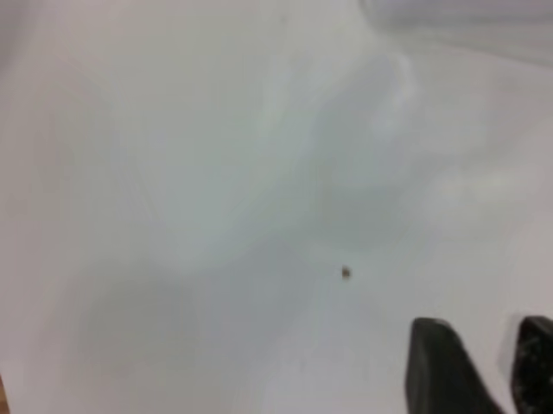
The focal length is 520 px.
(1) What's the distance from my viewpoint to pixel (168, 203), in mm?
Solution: 234
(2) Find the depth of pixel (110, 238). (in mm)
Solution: 253
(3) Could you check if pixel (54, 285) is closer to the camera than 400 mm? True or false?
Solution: true
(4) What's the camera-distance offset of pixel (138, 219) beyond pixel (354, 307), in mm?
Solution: 64
